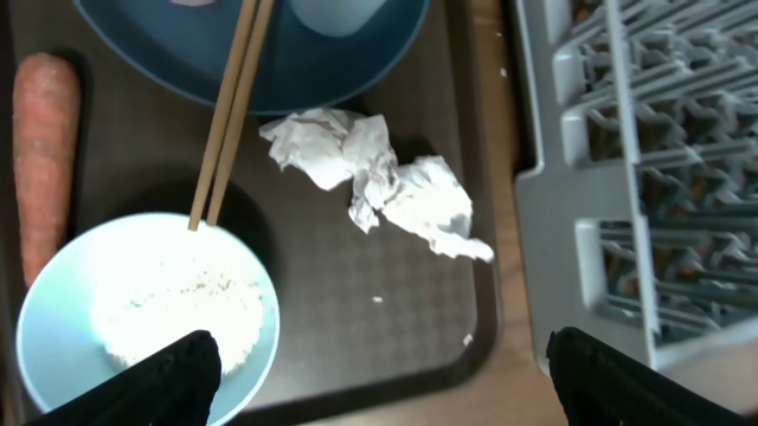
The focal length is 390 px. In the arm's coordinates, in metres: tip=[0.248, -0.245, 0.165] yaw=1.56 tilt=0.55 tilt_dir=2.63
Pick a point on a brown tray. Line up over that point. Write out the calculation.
Brown tray: pixel (354, 320)
Going straight down, the gripper lands at: (307, 268)
Offset right in the picture: about 0.032 m
Offset up in the picture: about -0.037 m
Picture right, in the arm's axes = (cos(yaw), sin(yaw)) = (cos(1.56), sin(1.56)) = (0.011, 1.000)
Picture up, in the arm's axes = (-sin(yaw), cos(yaw)) = (-1.000, 0.011)
Move = offset right * picture right + offset up * picture up = 0.032 * (0.011, 1.000) + (-0.037) * (-1.000, 0.011) = (0.037, 0.032) m
Target = tip + move = (0.248, -0.245) + (0.037, 0.032) = (0.285, -0.213) m
Distance to move = sqrt(0.037^2 + 0.032^2) = 0.049 m
Lined up before moving (within 0.02 m)? 0.049 >= 0.02, so no
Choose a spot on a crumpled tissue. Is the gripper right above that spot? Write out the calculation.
Crumpled tissue: pixel (373, 178)
Going straight down, the gripper lands at: (307, 268)
Offset right in the picture: about 0.036 m
Offset up in the picture: about 0.059 m
Picture right, in the arm's axes = (cos(yaw), sin(yaw)) = (cos(1.56), sin(1.56)) = (0.011, 1.000)
Picture up, in the arm's axes = (-sin(yaw), cos(yaw)) = (-1.000, 0.011)
Move = offset right * picture right + offset up * picture up = 0.036 * (0.011, 1.000) + 0.059 * (-1.000, 0.011) = (-0.059, 0.037) m
Target = tip + move = (0.248, -0.245) + (-0.059, 0.037) = (0.189, -0.208) m
Distance to move = sqrt((-0.059)^2 + 0.037^2) = 0.070 m
Lined up (within 0.02 m)? 0.070 >= 0.02, so no
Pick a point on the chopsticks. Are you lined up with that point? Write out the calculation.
Chopsticks: pixel (231, 107)
Going straight down, the gripper lands at: (307, 268)
Offset right in the picture: about -0.046 m
Offset up in the picture: about 0.090 m
Picture right, in the arm's axes = (cos(yaw), sin(yaw)) = (cos(1.56), sin(1.56)) = (0.011, 1.000)
Picture up, in the arm's axes = (-sin(yaw), cos(yaw)) = (-1.000, 0.011)
Move = offset right * picture right + offset up * picture up = -0.046 * (0.011, 1.000) + 0.090 * (-1.000, 0.011) = (-0.091, -0.045) m
Target = tip + move = (0.248, -0.245) + (-0.091, -0.045) = (0.157, -0.290) m
Distance to move = sqrt((-0.091)^2 + (-0.045)^2) = 0.102 m
Lined up (within 0.02 m)? 0.102 >= 0.02, so no
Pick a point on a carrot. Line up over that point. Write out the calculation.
Carrot: pixel (43, 154)
Going straight down, the gripper lands at: (307, 268)
Offset right in the picture: about -0.142 m
Offset up in the picture: about 0.065 m
Picture right, in the arm's axes = (cos(yaw), sin(yaw)) = (cos(1.56), sin(1.56)) = (0.011, 1.000)
Picture up, in the arm's axes = (-sin(yaw), cos(yaw)) = (-1.000, 0.011)
Move = offset right * picture right + offset up * picture up = -0.142 * (0.011, 1.000) + 0.065 * (-1.000, 0.011) = (-0.067, -0.141) m
Target = tip + move = (0.248, -0.245) + (-0.067, -0.141) = (0.181, -0.386) m
Distance to move = sqrt((-0.067)^2 + (-0.141)^2) = 0.156 m
Lined up before moving (within 0.02 m)? 0.156 >= 0.02, so no
